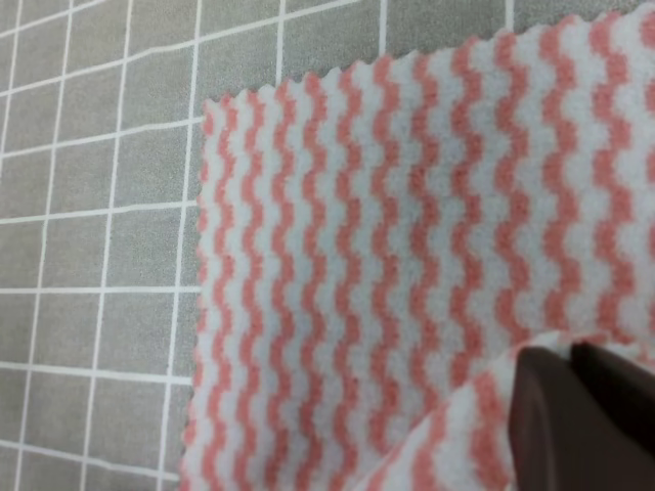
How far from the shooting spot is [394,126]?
0.736ft

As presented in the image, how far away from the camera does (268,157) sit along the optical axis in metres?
0.253

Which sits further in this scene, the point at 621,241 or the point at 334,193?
the point at 334,193

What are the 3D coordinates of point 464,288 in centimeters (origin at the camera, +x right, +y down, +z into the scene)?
(4.8, 0.8, 20.1)

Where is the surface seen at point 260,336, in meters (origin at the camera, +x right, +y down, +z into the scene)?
(-0.022, 0.028, 0.241)

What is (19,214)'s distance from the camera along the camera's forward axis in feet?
1.104

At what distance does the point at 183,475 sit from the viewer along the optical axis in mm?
252

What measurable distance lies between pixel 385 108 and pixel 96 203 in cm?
15.6

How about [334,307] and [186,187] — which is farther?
[186,187]

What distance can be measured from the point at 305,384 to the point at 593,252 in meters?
0.107

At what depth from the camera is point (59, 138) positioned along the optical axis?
0.328 metres

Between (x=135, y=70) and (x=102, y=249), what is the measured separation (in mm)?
88

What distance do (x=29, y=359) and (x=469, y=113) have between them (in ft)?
0.796

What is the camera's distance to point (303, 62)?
0.253 meters

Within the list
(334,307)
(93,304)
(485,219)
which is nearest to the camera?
(485,219)

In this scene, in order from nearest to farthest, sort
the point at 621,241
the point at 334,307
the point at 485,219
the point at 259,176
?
the point at 621,241 → the point at 485,219 → the point at 334,307 → the point at 259,176

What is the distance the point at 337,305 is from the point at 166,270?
0.089 m

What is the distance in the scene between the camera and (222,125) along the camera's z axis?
0.884 feet

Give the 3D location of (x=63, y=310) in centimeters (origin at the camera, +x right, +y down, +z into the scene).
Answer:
(-12.4, 2.3, 30.6)

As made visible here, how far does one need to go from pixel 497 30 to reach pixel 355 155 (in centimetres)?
6.4

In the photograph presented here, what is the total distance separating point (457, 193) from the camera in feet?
0.680

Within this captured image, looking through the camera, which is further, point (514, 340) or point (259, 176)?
point (259, 176)

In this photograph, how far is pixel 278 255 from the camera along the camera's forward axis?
0.796 ft
